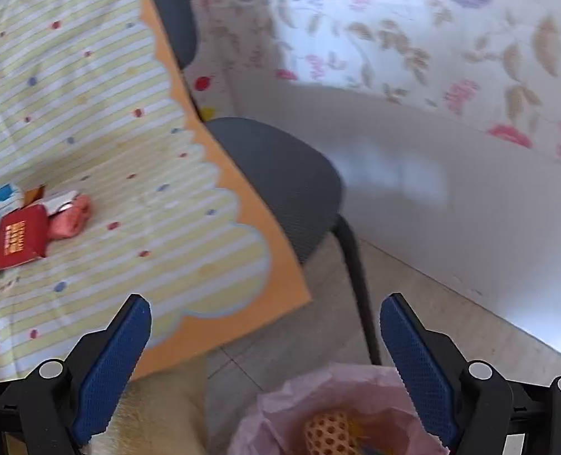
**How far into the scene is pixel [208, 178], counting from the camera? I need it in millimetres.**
391 millimetres.

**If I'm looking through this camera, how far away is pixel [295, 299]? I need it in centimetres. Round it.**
29 centimetres.

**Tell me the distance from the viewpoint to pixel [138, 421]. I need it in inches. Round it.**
12 inches.

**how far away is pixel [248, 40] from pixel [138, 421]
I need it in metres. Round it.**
0.80 metres.

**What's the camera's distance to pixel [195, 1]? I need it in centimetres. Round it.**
75 centimetres.

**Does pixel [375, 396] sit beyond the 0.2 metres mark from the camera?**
Yes.

